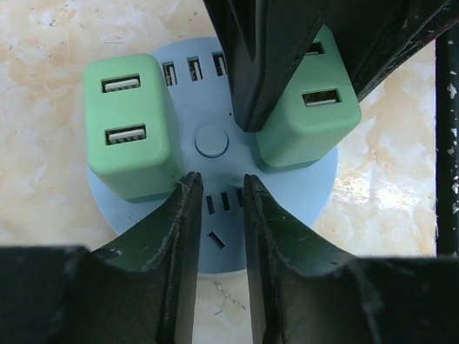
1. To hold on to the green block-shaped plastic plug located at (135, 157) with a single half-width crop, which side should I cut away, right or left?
Right
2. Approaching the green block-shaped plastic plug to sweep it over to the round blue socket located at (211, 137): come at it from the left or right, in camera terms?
Left
